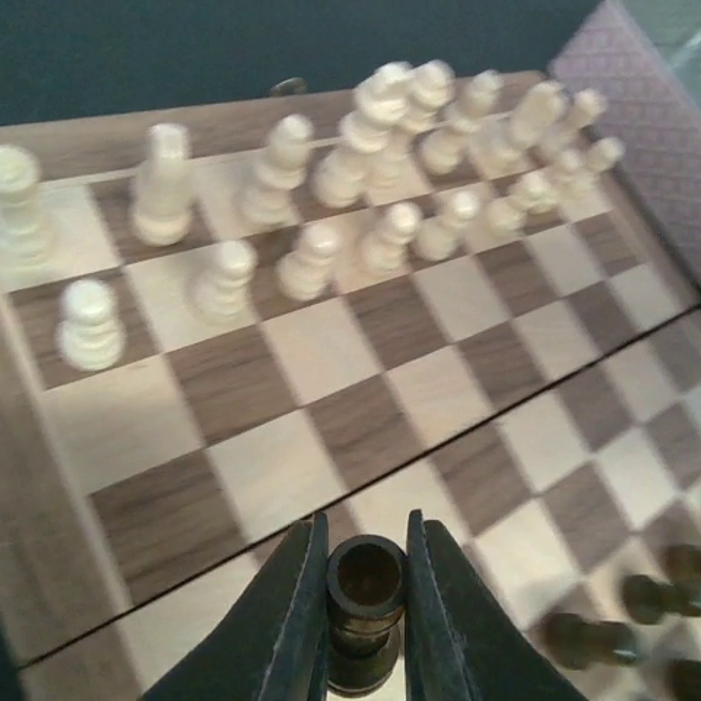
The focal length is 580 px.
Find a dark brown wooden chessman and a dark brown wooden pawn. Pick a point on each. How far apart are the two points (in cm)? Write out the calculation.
Dark brown wooden chessman: pixel (650, 599), depth ~ 17.8 cm
Dark brown wooden pawn: pixel (579, 643), depth ~ 16.1 cm
Difference across the image ~ 2.9 cm
Depth difference = 17.8 - 16.1 = 1.7 cm
Total distance = sqrt(difference across the image**2 + depth difference**2) = sqrt(2.9**2 + 1.7**2) = 3.4 cm
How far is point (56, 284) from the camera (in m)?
0.157
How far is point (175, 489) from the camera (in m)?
0.147
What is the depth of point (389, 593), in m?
0.069
